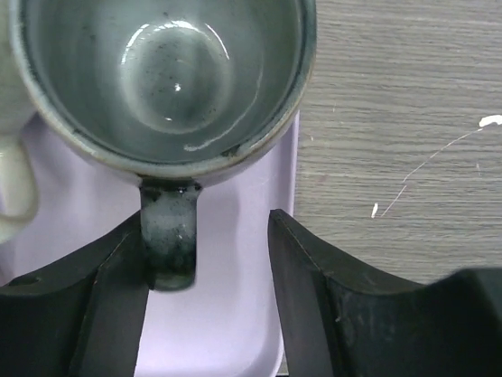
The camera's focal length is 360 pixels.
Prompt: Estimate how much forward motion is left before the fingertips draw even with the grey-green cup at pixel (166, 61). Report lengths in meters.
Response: 0.029

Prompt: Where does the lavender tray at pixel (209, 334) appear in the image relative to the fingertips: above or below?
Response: Below

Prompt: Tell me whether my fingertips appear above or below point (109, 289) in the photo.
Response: Above

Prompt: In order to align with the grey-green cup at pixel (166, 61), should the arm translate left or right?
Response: left

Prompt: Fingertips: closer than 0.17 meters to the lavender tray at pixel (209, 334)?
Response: Yes

